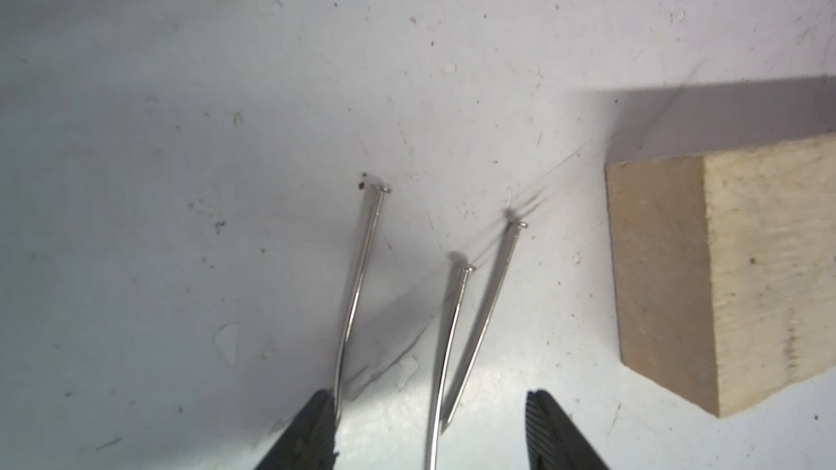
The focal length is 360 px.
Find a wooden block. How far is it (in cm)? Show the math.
Pixel: (785, 256)
Opposite edges: (774, 143), (807, 377)
Size in pixels = sqrt((807 - 774)**2 + (377 - 143)**2) = 236 px
True size ~ 7.9 cm
Depth = focal length * true size / size in pixels = 360 * 7.9 / 236 = 12.1 cm
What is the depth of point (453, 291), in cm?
12.7
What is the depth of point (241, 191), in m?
0.105
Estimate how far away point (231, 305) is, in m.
0.105
